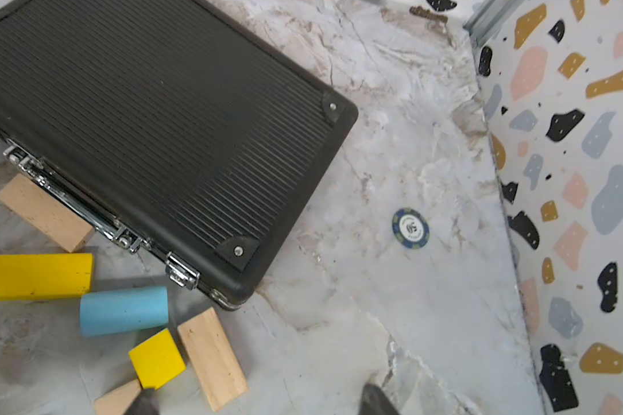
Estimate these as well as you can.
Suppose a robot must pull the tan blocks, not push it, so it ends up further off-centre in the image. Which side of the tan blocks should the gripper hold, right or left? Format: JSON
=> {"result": "left"}
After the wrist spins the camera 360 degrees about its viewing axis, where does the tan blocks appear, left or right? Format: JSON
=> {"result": "left"}
